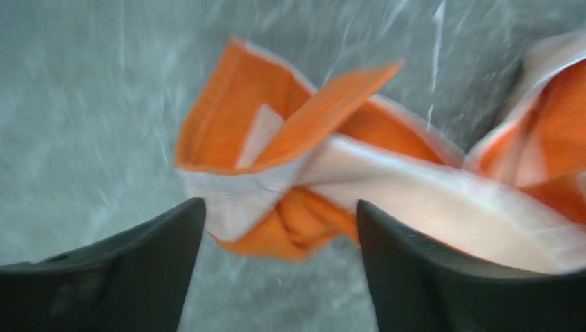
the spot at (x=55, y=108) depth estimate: 25 centimetres
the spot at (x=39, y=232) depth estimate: 25 centimetres
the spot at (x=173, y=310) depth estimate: 11 centimetres
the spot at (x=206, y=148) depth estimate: 27 centimetres
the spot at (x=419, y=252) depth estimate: 8 centimetres
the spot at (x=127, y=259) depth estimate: 8 centimetres
